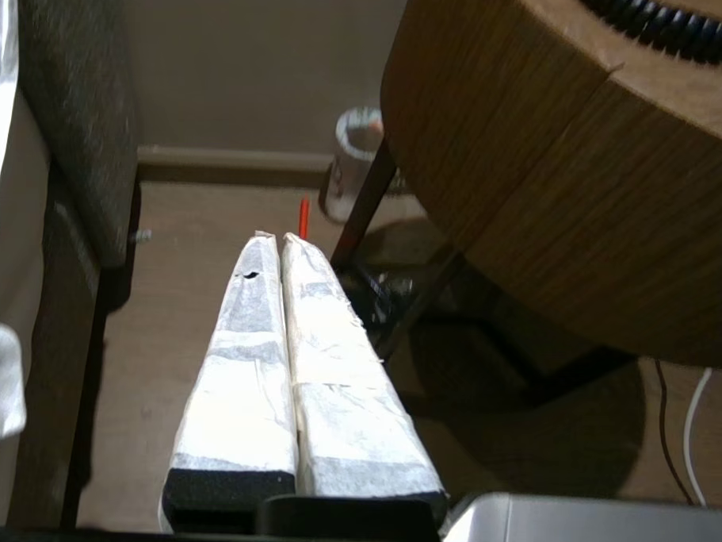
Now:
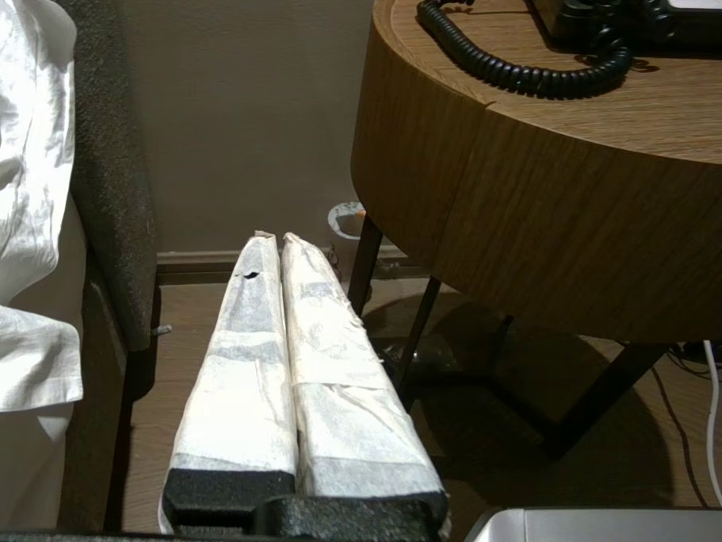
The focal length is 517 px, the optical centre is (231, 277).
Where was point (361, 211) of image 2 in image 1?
[377, 124]
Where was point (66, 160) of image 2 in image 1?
[7, 77]
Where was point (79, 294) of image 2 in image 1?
[39, 225]
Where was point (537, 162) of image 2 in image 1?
[662, 164]
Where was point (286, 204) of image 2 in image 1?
[289, 109]
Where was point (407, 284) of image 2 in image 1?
[411, 204]
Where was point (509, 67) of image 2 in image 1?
[653, 6]
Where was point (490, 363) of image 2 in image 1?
[488, 303]
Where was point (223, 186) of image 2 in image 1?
[217, 79]
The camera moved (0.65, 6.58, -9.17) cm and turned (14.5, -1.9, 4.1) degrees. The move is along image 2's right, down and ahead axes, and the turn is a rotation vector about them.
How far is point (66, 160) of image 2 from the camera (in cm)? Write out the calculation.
Match in image 1: (7, 77)
Lens distortion: small
Without the rotation = (7, 77) rotated by (-14.5, 1.9, -4.1) degrees = (31, 233)
Parallax in y = 233 - 160 = 73 px
Pixels from centre = 233 - 277 = -44 px
Depth = (focal length * move down - pixels from centre * move ahead) / parallax = (517 * 6.58 - (-44) * (-9.17)) / 73 = (3401.86 - 403.48) / 73 = 2998.38 / 73 = 41.1 cm
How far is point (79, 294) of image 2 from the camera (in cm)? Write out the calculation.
Match in image 1: (39, 225)
Lens distortion: small
Without the rotation = (39, 225) rotated by (-14.5, 1.9, -4.1) degrees = (58, 370)
Parallax in y = 370 - 294 = 76 px
Pixels from centre = 370 - 277 = 93 px
Depth = (focal length * move down - pixels from centre * move ahead) / parallax = (517 * 6.58 - 93 * (-9.17)) / 76 = (3401.86 - (-852.81)) / 76 = 4254.67 / 76 = 56.0 cm
